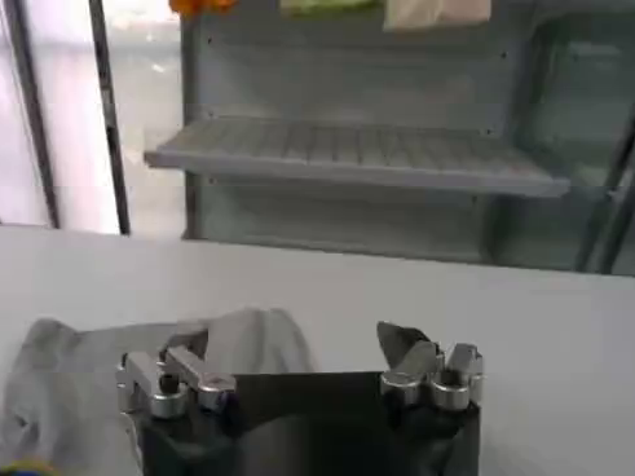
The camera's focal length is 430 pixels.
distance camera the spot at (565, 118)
~979 mm
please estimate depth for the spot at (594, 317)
~349 mm
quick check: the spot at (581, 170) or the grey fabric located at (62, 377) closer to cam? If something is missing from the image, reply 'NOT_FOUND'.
The grey fabric located at (62, 377)
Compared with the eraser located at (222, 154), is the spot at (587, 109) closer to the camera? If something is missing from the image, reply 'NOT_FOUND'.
NOT_FOUND
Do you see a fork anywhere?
No
